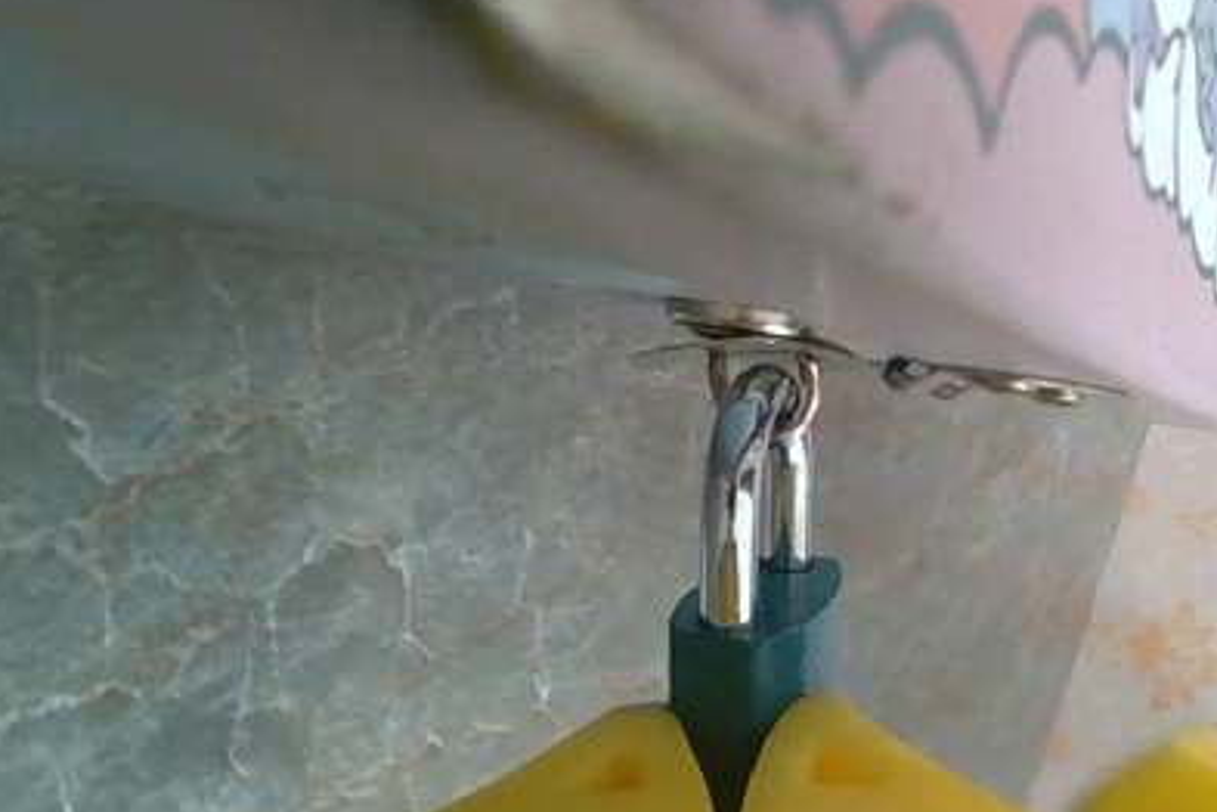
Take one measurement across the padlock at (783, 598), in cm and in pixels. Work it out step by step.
True size ~ 1.2 cm
Opposite edges: (686, 595), (838, 600)
Size in pixels = sqrt((838 - 686)**2 + (600 - 595)**2) = 152 px
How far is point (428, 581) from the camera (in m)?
0.165
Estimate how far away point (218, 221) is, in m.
0.123
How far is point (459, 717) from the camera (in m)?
0.179
